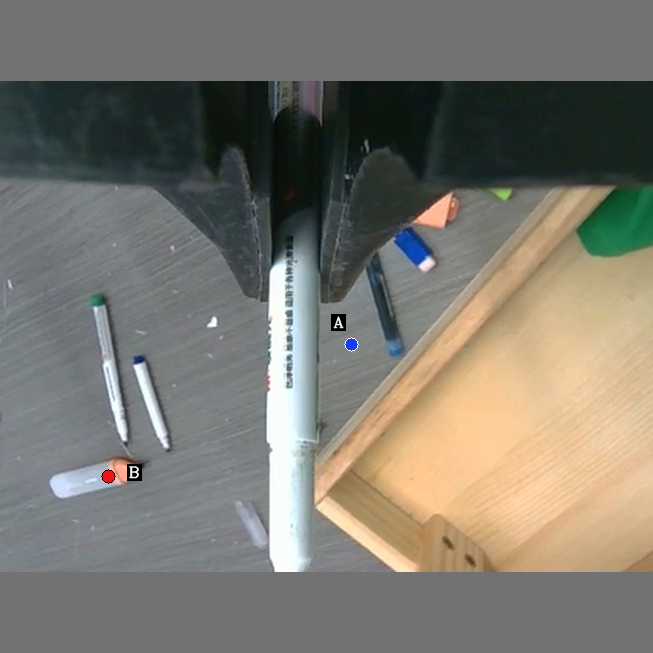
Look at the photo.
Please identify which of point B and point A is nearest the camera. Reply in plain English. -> Between point B and point A, the one more in the foreground is point A.
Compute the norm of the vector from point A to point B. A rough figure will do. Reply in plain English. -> The direct distance between point A and point B works out to 25 cm.
